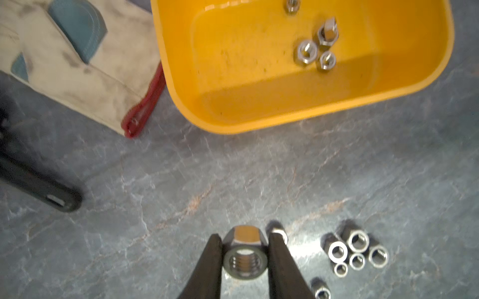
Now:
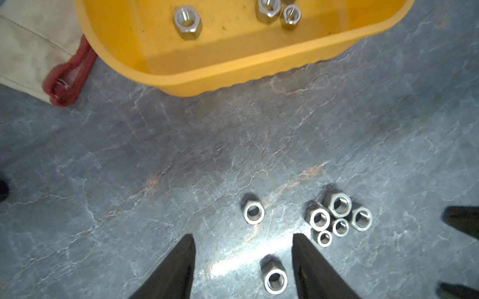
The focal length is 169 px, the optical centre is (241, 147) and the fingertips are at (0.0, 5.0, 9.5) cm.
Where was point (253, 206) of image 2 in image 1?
[277, 233]
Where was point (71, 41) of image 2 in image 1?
[142, 86]
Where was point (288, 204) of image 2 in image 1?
[308, 234]
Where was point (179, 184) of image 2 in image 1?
[215, 207]
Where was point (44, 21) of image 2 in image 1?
[123, 70]
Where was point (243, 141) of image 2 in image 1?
[272, 174]
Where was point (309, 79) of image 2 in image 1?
[335, 122]
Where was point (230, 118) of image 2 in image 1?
[261, 154]
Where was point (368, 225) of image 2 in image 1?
[385, 263]
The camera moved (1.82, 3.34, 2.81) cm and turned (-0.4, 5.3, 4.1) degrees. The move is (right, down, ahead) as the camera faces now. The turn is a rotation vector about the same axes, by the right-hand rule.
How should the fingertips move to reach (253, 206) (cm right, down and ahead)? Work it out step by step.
Match in image 1: (277, 233)
Lens distortion: small, but non-square pixels can throw off triangulation
Estimated depth: about 17.5 cm
Right of the camera: about 1.2 cm
Down from the camera: about 5.8 cm
Offset = (right, down, depth) - fingertips = (1.2, 5.8, 17.5) - (0.0, 5.0, 9.5) = (1.2, 0.8, 8.0) cm
Would the fingertips close on that exact spot? no
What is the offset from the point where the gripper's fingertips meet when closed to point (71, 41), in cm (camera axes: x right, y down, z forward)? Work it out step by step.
Match in image 1: (142, 86)
Lens distortion: small
Corrected for the turn = (142, 86) rotated by (0.4, -5.3, -4.1) degrees = (115, 89)
Disparity in y = 89 - 41 = 48 px
Pixels from centre = 89 - 147 = -58 px
Depth = (focal length * move down - pixels from centre * move ahead) / disparity = (169 * 3.34 - (-58) * 2.81) / 48 = (564.46 - (-162.98)) / 48 = 727.44 / 48 = 15.2 cm
Right of the camera: about -15.5 cm
Down from the camera: about -9.0 cm
Offset = (right, down, depth) - fingertips = (-15.5, -9.0, 15.2) - (0.0, 5.0, 9.5) = (-15.5, -14.0, 5.7) cm
Would the fingertips close on that exact spot? no
